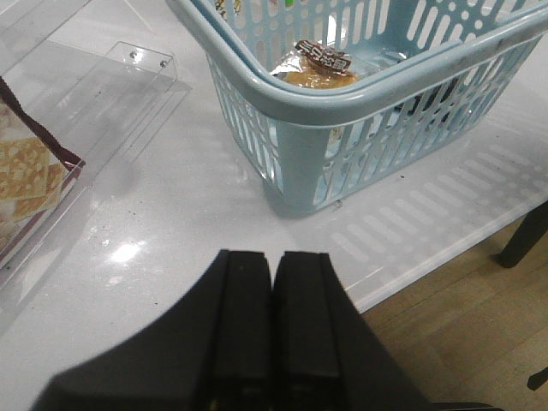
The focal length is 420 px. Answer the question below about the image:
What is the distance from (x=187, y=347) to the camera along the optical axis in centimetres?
7.2

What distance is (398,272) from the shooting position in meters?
0.38

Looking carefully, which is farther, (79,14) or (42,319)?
(79,14)

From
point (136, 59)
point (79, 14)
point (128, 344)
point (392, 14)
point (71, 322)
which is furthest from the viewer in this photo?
point (79, 14)

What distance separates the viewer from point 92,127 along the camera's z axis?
0.49 meters

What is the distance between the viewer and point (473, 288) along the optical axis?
118.7 cm

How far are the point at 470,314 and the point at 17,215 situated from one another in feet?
3.70

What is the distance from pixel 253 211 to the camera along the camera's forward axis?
420 millimetres

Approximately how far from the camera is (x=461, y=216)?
414 mm

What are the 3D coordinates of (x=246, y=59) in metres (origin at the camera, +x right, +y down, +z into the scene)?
(-0.018, -0.080, 0.266)

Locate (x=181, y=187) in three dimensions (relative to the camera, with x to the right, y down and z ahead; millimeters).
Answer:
(-98, 1, 438)

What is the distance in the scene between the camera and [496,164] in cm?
45.0

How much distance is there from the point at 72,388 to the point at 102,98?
1.670 ft

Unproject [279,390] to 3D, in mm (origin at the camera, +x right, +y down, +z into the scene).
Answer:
(1, 35, 73)

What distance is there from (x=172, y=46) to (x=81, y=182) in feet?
0.77

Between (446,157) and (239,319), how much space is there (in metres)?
0.42

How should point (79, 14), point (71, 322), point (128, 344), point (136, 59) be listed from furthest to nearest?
point (79, 14) → point (136, 59) → point (71, 322) → point (128, 344)

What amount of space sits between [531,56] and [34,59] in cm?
65.1

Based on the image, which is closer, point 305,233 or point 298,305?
point 298,305

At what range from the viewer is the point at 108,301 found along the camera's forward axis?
369 millimetres

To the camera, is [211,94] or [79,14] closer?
[211,94]

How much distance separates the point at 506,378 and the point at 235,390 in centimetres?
122.5

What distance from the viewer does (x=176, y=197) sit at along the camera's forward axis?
16.96 inches
